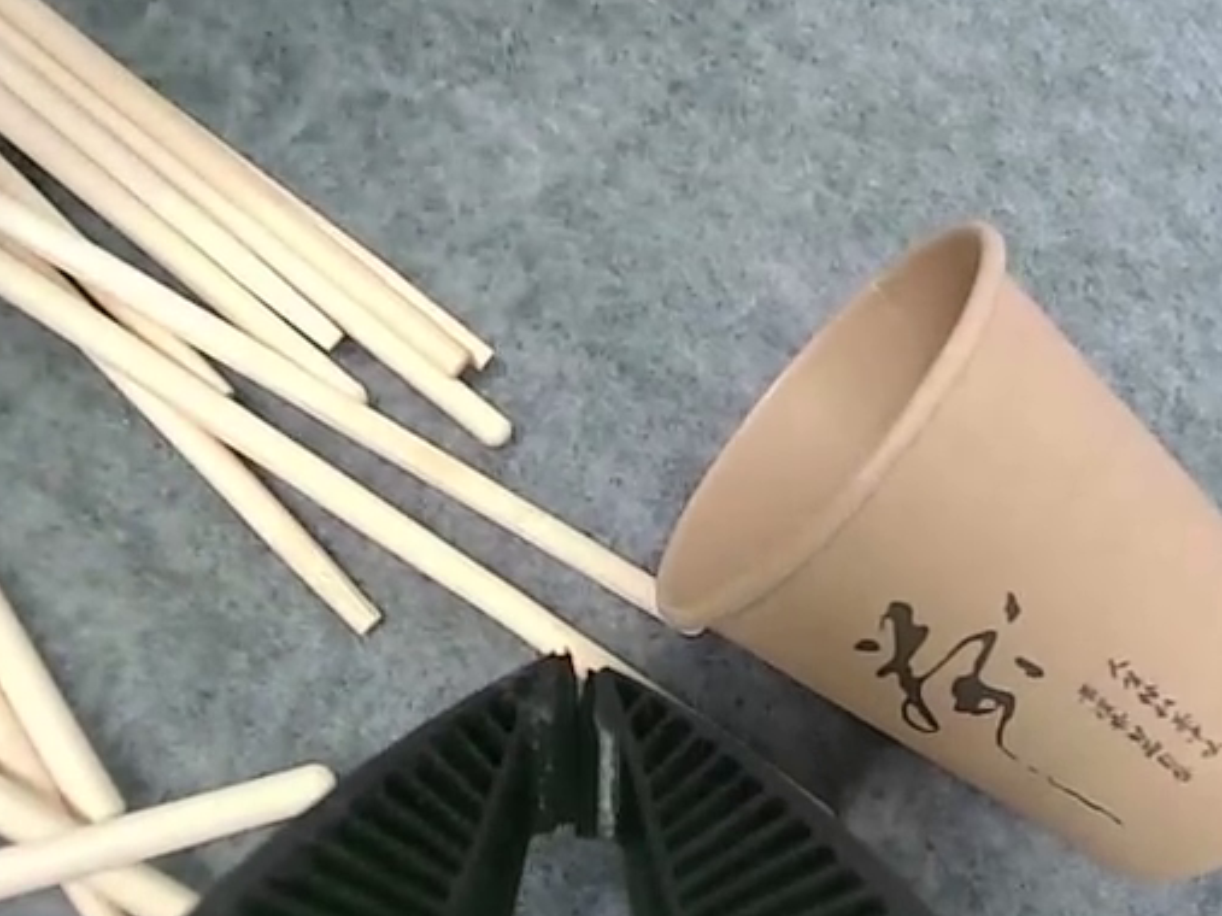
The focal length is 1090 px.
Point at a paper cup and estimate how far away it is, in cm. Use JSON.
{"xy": [1001, 599], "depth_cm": 12.3}
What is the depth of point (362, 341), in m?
0.153
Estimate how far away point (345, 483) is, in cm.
14.8
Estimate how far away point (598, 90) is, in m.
0.178
